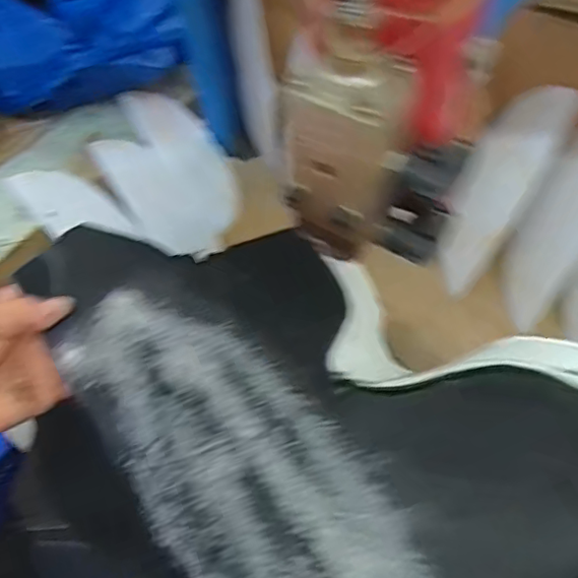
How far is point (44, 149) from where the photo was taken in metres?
0.655

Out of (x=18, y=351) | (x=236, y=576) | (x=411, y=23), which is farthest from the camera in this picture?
(x=18, y=351)

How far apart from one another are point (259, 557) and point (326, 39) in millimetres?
206

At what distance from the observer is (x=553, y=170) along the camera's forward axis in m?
0.492

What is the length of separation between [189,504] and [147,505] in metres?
0.020

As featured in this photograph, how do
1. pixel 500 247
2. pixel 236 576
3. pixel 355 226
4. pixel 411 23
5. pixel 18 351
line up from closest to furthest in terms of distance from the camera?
pixel 411 23
pixel 355 226
pixel 236 576
pixel 18 351
pixel 500 247

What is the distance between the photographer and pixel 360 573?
0.248m

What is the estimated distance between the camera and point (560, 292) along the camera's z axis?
20.35 inches

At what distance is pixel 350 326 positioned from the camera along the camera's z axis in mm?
375

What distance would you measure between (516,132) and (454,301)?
0.528 ft

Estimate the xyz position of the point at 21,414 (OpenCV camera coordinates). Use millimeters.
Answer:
(-163, 76, 374)

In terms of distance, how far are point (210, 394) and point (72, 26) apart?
478 mm

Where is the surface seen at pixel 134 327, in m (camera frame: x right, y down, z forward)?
(-0.087, 0.021, 0.338)

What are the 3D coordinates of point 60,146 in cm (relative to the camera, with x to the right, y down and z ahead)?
(-25.6, -16.0, 65.9)

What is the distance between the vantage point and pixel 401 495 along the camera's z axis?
0.266 meters

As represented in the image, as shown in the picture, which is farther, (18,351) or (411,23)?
(18,351)

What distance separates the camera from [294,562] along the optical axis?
10.11 inches

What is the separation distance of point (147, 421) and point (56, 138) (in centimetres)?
48.2

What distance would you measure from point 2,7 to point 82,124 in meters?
0.144

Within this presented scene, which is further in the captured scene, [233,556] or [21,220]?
[21,220]

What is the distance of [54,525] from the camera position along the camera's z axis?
40.7 centimetres

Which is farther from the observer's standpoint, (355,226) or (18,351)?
(18,351)

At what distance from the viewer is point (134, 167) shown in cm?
66.0
